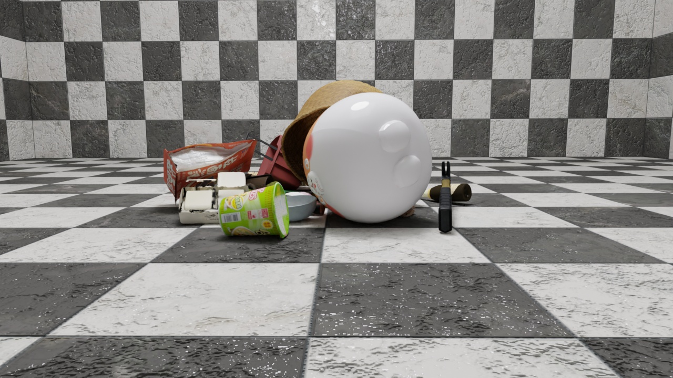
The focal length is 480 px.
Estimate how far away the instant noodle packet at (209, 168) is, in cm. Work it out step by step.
Edge pixels: (163, 176), (251, 160)
Real size across the line of sight ≈ 22.4 cm
Size in pixels = √((251 - 163)² + (176 - 160)²) = 89 px
Distance = focal length · real size / size in pixels = 480 · 22.4 / 89 = 120.8 cm
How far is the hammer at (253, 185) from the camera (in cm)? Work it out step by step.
Edge pixels: (190, 180), (322, 214)
Real size across the line of sight ≈ 31.3 cm
Size in pixels = √((322 - 190)² + (214 - 180)²) = 136 px
Distance = focal length · real size / size in pixels = 480 · 31.3 / 136 = 110.5 cm
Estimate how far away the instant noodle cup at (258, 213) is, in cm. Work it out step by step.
Edge pixels: (218, 210), (288, 210)
Real size across the line of sight ≈ 12.5 cm
Size in pixels = 288 - 218 = 70 px
Distance = focal length · real size / size in pixels = 480 · 12.5 / 70 = 85.7 cm
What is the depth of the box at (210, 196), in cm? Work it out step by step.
Edge pixels: (179, 218), (249, 189)
Real size across the line of sight ≈ 16.7 cm
Size in pixels = √((249 - 179)² + (218 - 189)²) = 76 px
Distance = focal length · real size / size in pixels = 480 · 16.7 / 76 = 105.5 cm
